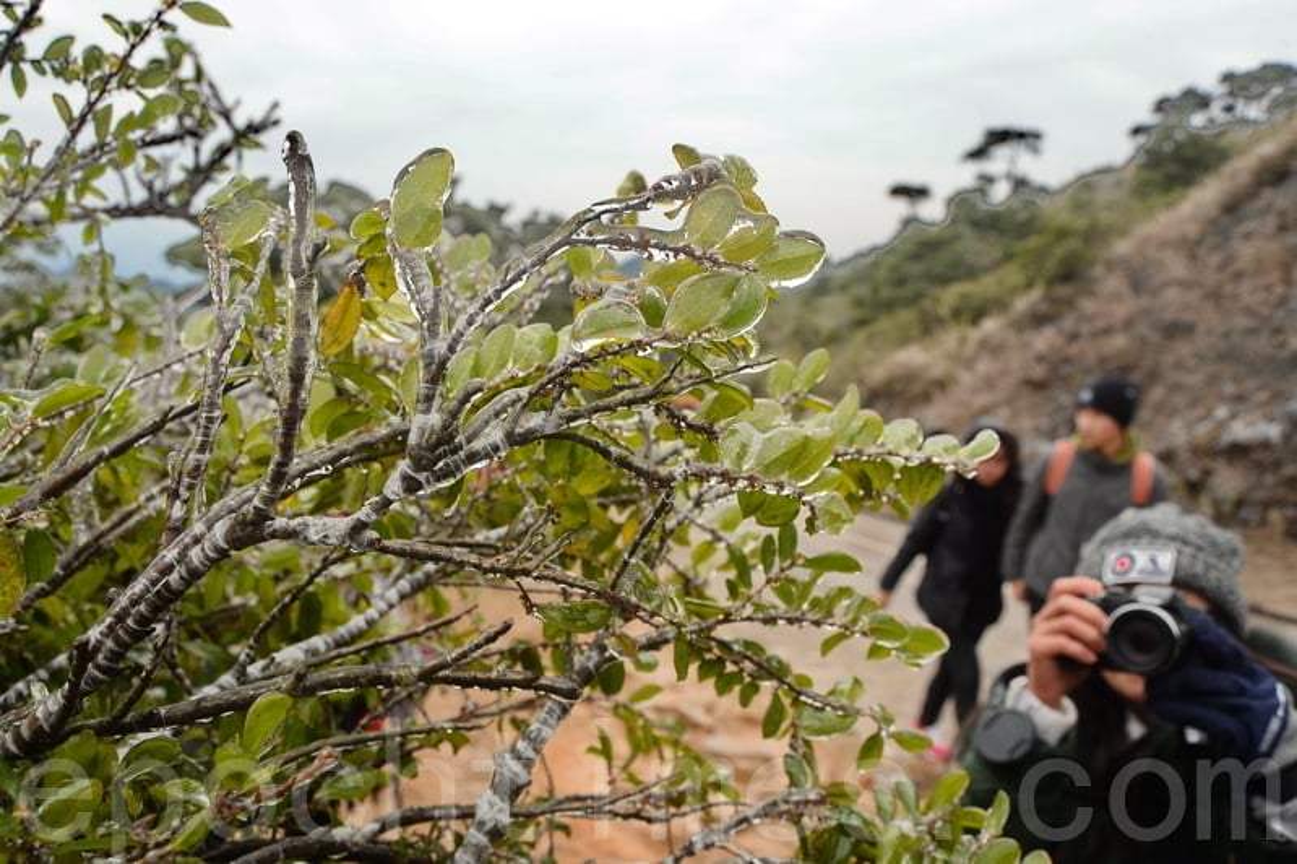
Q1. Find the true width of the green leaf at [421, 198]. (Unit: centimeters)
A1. 1.9cm

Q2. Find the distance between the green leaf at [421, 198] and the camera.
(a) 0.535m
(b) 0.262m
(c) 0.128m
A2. (a) 0.535m

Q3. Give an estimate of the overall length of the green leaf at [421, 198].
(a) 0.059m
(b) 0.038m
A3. (b) 0.038m

